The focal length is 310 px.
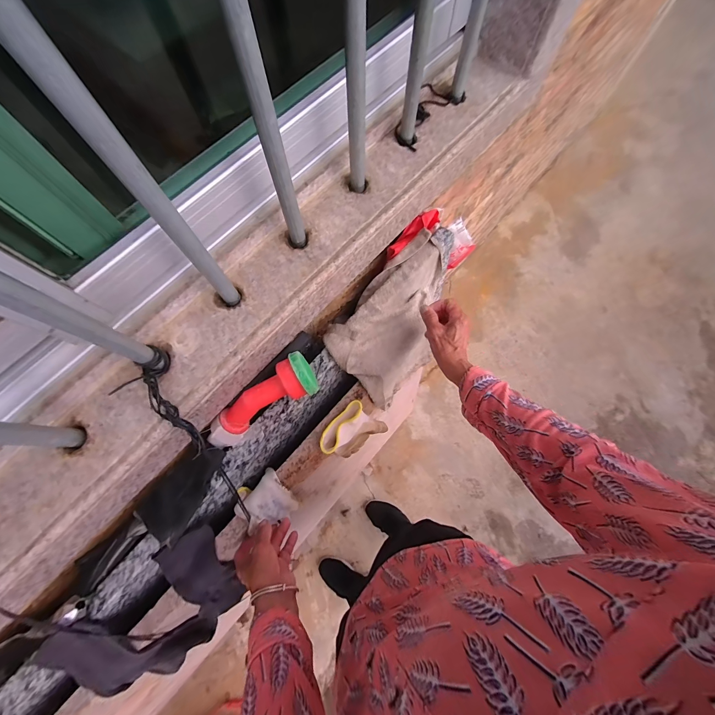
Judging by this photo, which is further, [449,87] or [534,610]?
[449,87]

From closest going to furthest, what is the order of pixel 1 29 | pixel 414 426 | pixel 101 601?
1. pixel 1 29
2. pixel 101 601
3. pixel 414 426

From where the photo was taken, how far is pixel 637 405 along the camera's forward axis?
122.4cm

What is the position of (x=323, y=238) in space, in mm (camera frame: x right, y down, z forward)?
(-46, -159, 419)

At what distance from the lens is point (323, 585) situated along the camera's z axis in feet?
3.44

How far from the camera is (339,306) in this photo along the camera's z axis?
580mm

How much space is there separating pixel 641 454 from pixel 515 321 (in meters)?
0.68

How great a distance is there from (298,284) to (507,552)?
1.16m

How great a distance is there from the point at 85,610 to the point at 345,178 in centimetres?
65.4

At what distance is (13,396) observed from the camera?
328 mm

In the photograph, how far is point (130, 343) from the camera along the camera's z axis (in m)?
0.32

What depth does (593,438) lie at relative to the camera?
0.32 meters

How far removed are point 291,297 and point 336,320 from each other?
215 millimetres

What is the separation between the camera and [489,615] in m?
0.20

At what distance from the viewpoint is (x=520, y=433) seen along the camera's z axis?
36.4 cm

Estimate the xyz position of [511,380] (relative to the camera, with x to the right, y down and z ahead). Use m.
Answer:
(0.634, 0.094, 1.281)

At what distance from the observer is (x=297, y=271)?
407 mm

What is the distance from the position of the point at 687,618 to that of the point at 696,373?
5.200 ft

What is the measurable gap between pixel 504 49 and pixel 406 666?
2.607 ft

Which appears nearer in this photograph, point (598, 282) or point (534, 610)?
point (534, 610)

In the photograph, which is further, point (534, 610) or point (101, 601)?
point (101, 601)

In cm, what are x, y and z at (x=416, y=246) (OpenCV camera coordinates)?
(10.3, -19.5, 54.5)

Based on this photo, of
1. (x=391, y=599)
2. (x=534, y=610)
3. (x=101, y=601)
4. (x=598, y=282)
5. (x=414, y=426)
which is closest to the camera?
(x=534, y=610)
